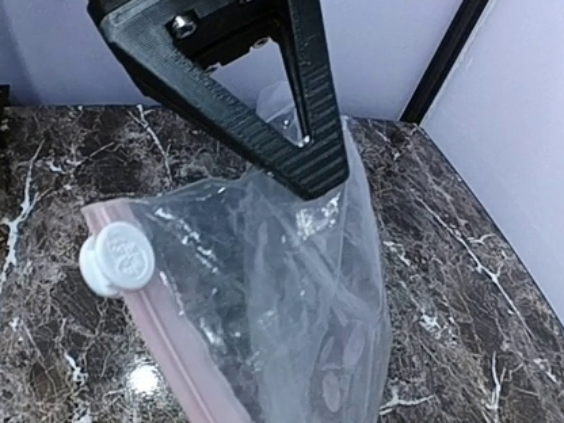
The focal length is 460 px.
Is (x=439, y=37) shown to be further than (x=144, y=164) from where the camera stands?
Yes

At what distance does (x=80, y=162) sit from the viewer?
510mm

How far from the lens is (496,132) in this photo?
72.1cm

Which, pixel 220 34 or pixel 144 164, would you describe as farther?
pixel 144 164

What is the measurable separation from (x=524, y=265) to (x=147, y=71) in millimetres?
707

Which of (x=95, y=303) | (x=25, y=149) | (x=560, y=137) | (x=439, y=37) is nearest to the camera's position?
(x=95, y=303)

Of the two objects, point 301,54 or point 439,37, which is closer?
point 301,54

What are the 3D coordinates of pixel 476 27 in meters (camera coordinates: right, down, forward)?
(0.348, -0.336, 0.746)

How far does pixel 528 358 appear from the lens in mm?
508

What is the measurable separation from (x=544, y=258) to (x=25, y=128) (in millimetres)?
760

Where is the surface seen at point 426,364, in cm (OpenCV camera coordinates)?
(15.3, 16.0, 45.7)

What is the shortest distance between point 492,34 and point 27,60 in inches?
29.04

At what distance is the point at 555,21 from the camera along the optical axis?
601mm

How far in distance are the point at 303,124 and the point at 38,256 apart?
1.202 feet

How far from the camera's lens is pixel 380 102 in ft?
2.788

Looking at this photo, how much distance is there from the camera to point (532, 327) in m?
0.551

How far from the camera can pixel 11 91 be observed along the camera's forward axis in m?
0.577

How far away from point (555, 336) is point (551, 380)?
81mm

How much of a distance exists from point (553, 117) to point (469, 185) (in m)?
0.206

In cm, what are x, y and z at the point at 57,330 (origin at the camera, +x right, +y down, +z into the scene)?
(-19.4, 10.0, 35.9)

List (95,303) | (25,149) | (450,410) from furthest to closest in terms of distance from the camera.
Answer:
1. (25,149)
2. (450,410)
3. (95,303)

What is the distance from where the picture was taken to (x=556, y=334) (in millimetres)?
558

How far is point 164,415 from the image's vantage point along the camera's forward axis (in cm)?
33.9
